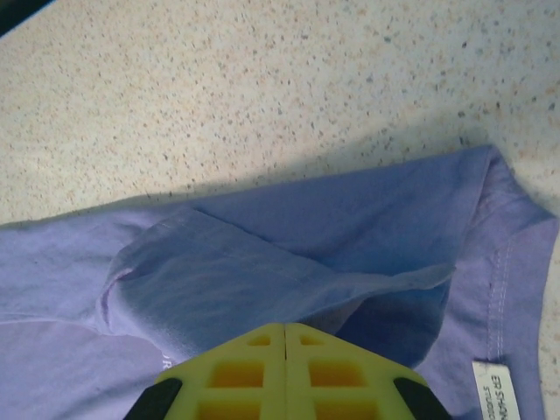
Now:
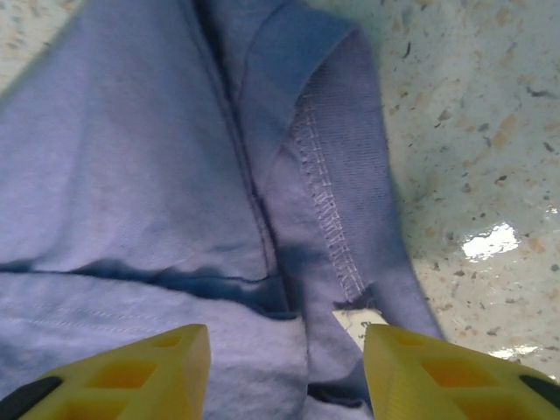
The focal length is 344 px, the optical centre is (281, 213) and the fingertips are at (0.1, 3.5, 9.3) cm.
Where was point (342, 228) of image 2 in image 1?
[503, 312]
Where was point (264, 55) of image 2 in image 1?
[506, 212]
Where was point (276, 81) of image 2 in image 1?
[505, 225]
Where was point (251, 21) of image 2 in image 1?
[506, 197]
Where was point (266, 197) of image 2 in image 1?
[462, 276]
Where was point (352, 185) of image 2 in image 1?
[519, 290]
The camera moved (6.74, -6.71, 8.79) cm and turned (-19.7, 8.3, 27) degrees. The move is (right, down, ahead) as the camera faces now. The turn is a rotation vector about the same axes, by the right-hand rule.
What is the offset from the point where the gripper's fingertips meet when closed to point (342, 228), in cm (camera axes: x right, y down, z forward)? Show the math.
Match in image 1: (503, 312)
Lens distortion: small
Corrected for the turn = (503, 312) rotated by (19.7, -8.3, -27) degrees = (433, 100)
Parallax in y = 100 - 228 = -128 px
Pixels from centre = 100 - 213 = -113 px
Depth = (focal length * move down - pixels from centre * move ahead) / parallax = (344 * (-6.71) - (-113) * 8.79) / (-128) = (-2308.24 - (-993.27)) / (-128) = -1314.97 / (-128) = 10.3 cm
Right of the camera = (x - centre x) * depth / focal length = (342 - 281) * 10.3 / 344 = 1.8 cm
Down from the camera = (y - centre y) * depth / focal length = (228 - 213) * 10.3 / 344 = 0.4 cm
Offset = (right, down, depth) - fingertips = (1.8, 0.4, 10.3) - (0.1, 3.5, 9.3) = (1.7, -3.1, 1.0) cm
If I closed now, would that point be between the fingertips? no
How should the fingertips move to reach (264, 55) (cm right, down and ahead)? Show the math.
Match in image 1: (506, 212)
Lens distortion: small
Corrected for the turn = (506, 212) rotated by (19.7, -8.3, -27) degrees = (409, 1)
Parallax in x = 409 - 264 = 145 px
Pixels from centre = 409 - 281 = 128 px
Depth = (focal length * move right - pixels from centre * move ahead) / parallax = (344 * 6.74 - 128 * 8.79) / 145 = (2318.56 - 1125.12) / 145 = 1193.44 / 145 = 8.2 cm
Right of the camera = (x - centre x) * depth / focal length = (264 - 281) * 8.2 / 344 = -0.4 cm
Down from the camera = (y - centre y) * depth / focal length = (55 - 213) * 8.2 / 344 = -3.8 cm
Offset = (right, down, depth) - fingertips = (-0.4, -3.8, 8.2) - (0.1, 3.5, 9.3) = (-0.5, -7.3, -1.1) cm
If I closed now, would that point be between the fingertips? no
